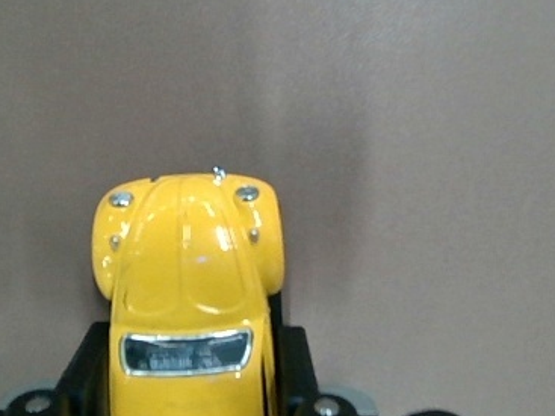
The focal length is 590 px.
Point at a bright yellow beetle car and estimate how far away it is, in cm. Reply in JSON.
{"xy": [186, 247], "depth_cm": 12.8}
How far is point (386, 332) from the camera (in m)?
0.166
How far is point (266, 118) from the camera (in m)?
0.165
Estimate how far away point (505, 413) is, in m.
0.167
